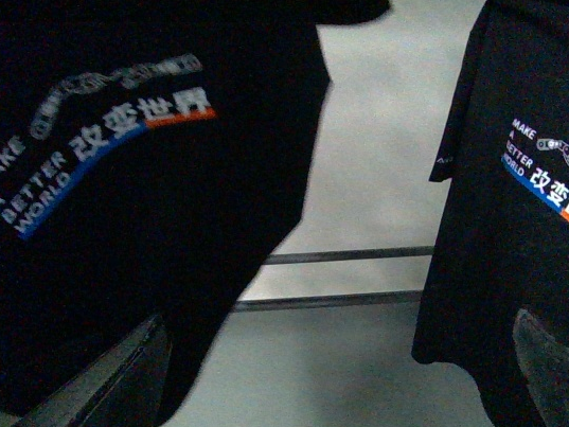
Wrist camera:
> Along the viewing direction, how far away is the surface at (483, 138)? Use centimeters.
Looking through the camera, the surface at (483, 138) is about 70 cm away.
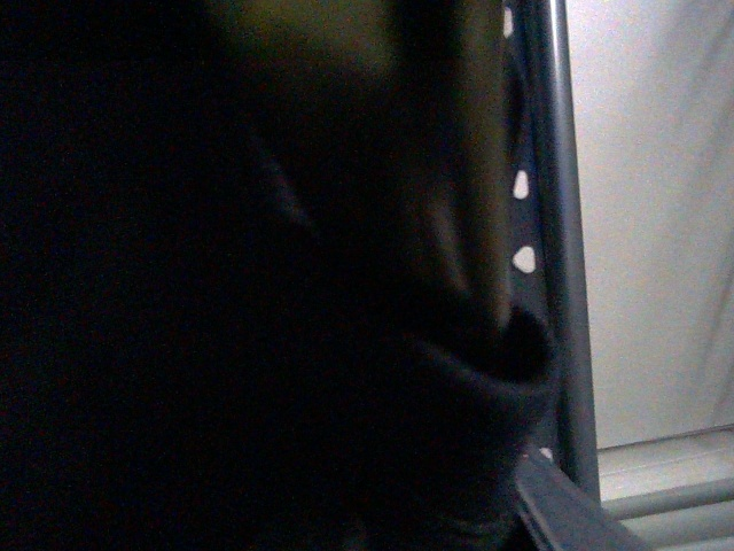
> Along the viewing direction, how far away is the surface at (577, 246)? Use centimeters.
Looking through the camera, the surface at (577, 246) is about 30 cm away.
